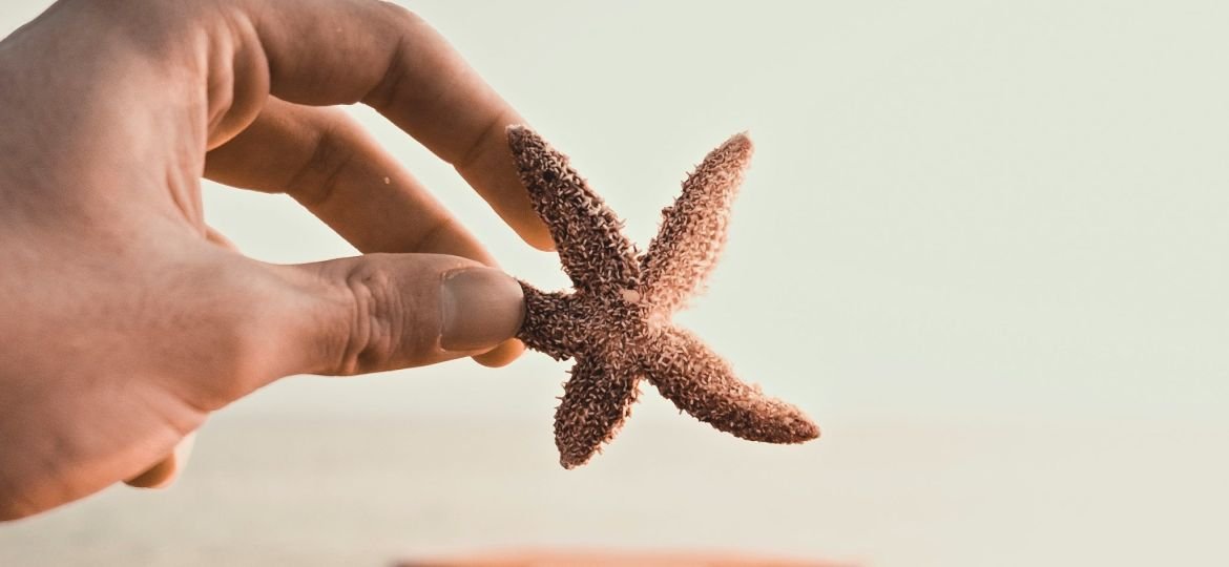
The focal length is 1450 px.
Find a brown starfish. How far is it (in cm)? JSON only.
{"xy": [638, 306], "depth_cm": 25.0}
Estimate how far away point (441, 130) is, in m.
0.272
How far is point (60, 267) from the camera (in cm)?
19.9
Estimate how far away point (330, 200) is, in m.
0.302
